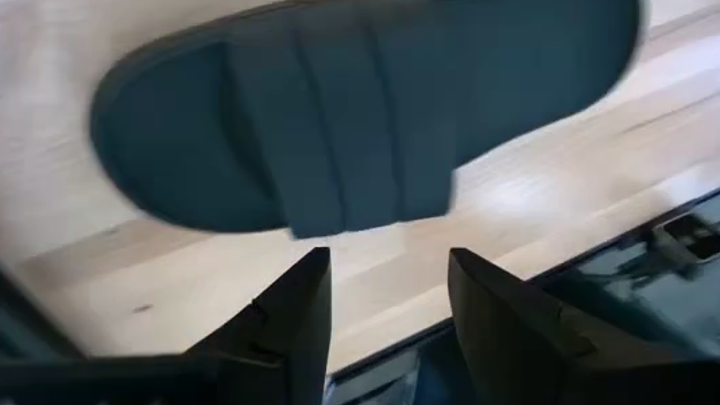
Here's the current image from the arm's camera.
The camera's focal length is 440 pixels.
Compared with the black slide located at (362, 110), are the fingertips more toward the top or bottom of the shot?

bottom

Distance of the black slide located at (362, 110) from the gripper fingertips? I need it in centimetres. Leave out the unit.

6.9

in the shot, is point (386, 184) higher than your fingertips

yes

